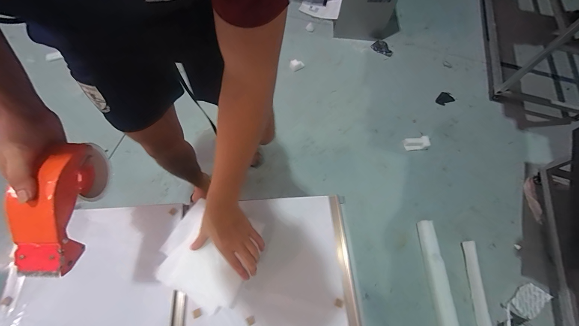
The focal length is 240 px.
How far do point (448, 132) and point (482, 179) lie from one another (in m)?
0.300

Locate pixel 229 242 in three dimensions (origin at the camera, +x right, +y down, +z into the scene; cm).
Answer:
(-11.4, 15.1, 46.2)

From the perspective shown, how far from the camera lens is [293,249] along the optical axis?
55.6 cm

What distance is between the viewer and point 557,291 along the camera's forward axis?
3.293 ft

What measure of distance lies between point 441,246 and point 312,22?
5.173ft

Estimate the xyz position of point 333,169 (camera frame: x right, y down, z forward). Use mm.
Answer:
(229, 32, 1270)

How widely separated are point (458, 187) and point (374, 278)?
64.7cm

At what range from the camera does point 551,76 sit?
158.7 centimetres

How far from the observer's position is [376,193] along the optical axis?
122.3 cm

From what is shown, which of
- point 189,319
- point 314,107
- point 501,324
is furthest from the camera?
point 314,107

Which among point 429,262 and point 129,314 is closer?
point 129,314

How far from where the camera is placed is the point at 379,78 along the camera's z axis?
154.8 centimetres

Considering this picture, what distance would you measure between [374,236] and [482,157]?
779mm

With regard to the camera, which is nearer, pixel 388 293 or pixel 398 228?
pixel 388 293

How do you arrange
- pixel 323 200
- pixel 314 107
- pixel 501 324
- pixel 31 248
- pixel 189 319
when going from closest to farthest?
pixel 31 248, pixel 189 319, pixel 323 200, pixel 501 324, pixel 314 107

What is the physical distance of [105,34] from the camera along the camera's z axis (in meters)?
0.479

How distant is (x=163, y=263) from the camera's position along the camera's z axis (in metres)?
0.511

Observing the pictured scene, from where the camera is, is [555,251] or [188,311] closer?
[188,311]

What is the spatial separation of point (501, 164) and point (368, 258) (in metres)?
0.914

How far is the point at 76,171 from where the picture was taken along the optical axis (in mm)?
338

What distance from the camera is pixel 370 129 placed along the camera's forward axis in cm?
137.6

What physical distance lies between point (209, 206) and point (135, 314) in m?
0.481

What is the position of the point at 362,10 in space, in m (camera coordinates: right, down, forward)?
(0.452, -0.946, 1.514)
